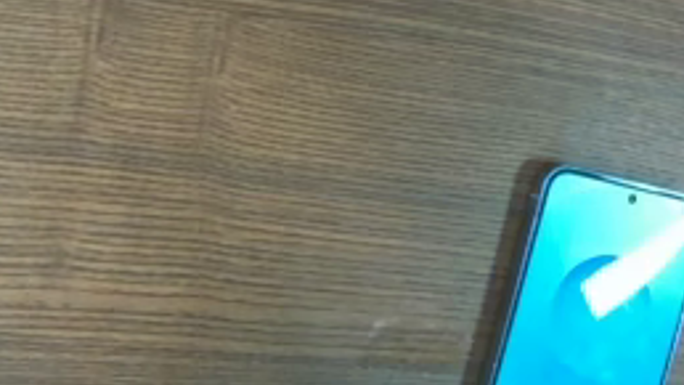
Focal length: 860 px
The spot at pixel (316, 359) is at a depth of 11.1 inches.
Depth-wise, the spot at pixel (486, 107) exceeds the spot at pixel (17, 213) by 1.8 inches.
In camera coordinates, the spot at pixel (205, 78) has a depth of 10.0 inches.
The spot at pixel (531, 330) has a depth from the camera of 11.8 inches.
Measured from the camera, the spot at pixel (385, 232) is 11.1 inches away.
